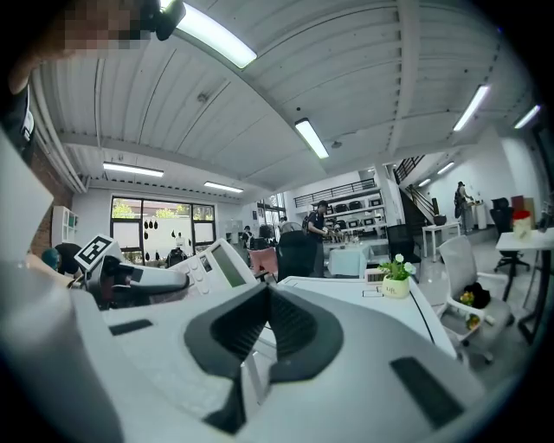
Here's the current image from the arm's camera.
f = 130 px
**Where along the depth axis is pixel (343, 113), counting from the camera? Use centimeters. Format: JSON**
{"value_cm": 162.8}

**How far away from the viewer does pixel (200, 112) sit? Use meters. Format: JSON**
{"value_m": 1.394}

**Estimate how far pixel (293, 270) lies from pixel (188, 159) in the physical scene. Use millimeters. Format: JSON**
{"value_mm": 2868}

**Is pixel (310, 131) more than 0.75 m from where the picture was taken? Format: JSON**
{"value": true}

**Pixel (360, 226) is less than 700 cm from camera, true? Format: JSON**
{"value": true}

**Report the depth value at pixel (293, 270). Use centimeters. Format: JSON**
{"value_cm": 144.4}

